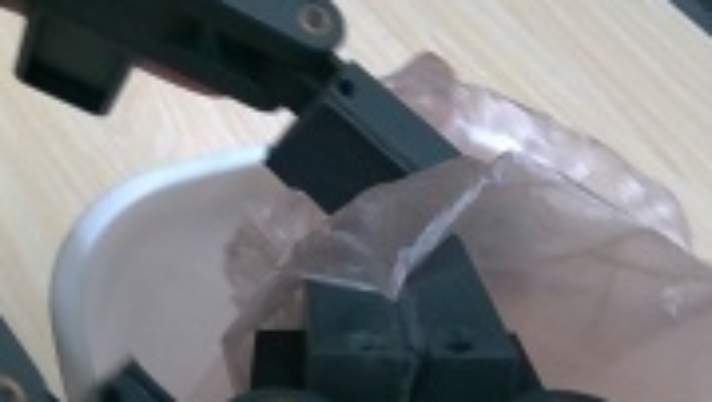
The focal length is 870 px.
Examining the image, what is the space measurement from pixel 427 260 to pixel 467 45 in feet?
1.269

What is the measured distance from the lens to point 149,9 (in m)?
0.119

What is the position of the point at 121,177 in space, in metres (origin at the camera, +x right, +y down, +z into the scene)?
(-0.106, -0.011, 0.382)

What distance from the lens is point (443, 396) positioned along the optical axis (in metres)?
0.099

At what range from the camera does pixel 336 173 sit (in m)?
0.135

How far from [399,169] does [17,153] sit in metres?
0.292

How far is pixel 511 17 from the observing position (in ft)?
1.713

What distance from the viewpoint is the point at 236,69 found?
0.133 metres

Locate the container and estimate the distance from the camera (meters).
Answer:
(141, 244), 0.184 meters

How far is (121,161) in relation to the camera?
387mm

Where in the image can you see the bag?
(574,272)

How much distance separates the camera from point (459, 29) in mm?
503

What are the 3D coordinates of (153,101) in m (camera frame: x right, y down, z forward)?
(-0.099, -0.048, 0.415)

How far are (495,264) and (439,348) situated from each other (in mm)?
36

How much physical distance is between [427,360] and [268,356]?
2.4cm

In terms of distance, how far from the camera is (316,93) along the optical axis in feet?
0.435
